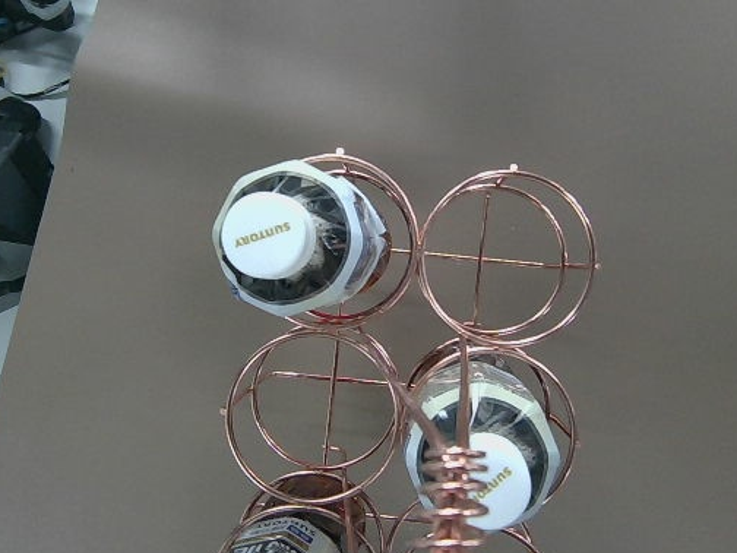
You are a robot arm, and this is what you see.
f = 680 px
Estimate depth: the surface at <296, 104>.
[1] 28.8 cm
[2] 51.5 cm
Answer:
[2] 51.5 cm
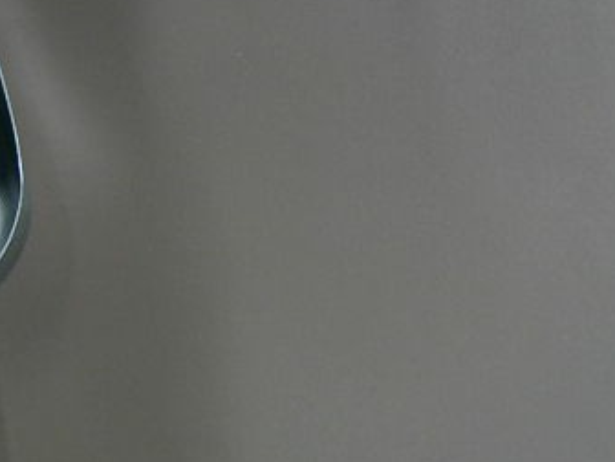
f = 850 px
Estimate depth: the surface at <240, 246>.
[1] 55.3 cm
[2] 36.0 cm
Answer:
[2] 36.0 cm
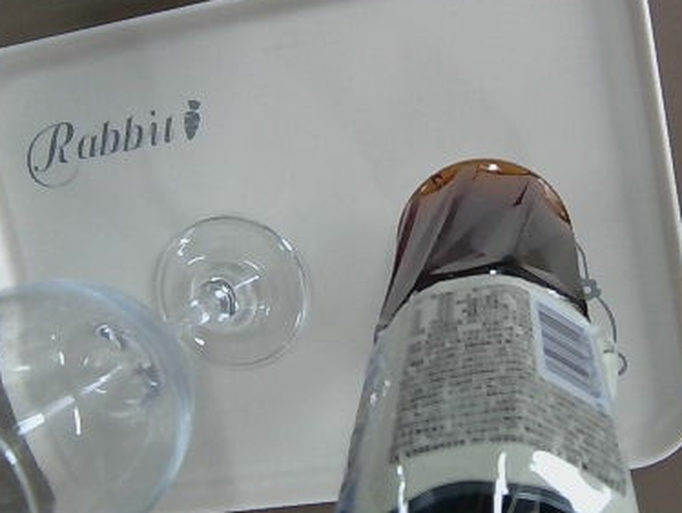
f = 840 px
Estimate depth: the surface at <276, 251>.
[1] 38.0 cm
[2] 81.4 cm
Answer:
[1] 38.0 cm
